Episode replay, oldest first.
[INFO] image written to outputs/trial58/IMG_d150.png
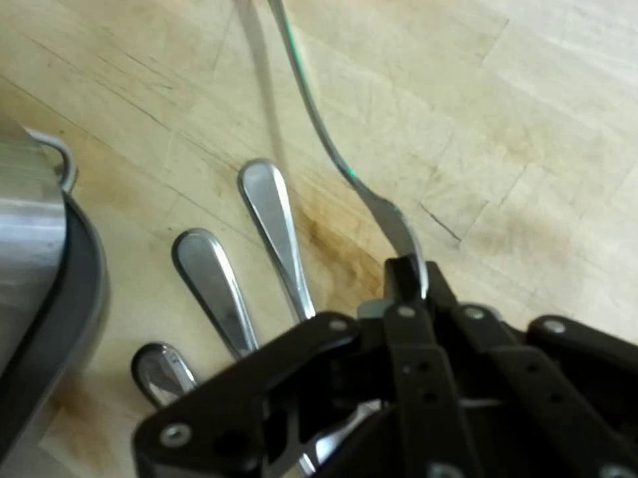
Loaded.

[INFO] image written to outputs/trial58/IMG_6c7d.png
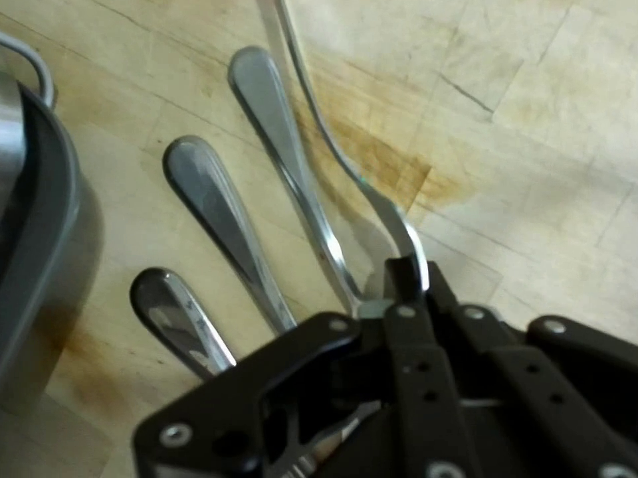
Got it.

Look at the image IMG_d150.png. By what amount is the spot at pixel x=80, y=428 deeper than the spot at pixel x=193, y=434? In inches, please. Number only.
5.8
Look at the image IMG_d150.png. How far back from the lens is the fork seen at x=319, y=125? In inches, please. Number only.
8.6
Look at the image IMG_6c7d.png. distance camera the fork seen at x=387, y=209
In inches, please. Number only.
6.9
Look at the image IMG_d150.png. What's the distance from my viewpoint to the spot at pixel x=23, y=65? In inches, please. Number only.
9.5
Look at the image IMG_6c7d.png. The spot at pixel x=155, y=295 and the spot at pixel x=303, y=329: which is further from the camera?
spot at pixel x=155, y=295
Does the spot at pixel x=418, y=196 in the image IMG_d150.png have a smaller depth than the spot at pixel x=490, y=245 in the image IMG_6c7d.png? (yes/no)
no
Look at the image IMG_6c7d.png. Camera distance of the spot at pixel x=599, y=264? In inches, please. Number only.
6.5
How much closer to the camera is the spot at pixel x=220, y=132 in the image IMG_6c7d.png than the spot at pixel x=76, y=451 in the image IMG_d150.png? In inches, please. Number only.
1.4
